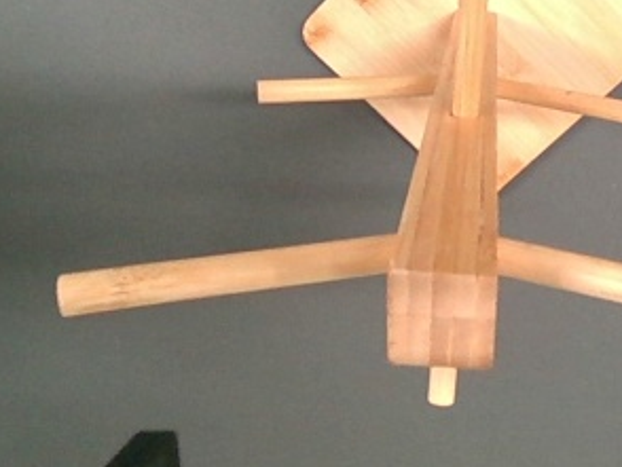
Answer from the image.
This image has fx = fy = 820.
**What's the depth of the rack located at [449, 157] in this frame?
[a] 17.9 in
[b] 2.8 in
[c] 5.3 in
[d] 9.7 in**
d

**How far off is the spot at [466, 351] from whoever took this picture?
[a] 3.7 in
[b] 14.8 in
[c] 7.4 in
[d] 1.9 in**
c

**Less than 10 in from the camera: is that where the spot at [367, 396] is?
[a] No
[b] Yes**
a

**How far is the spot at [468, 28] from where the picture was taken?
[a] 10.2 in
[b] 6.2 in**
a

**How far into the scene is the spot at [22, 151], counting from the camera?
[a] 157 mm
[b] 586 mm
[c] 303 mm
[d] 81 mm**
b

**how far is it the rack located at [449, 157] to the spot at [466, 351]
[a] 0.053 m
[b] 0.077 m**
b

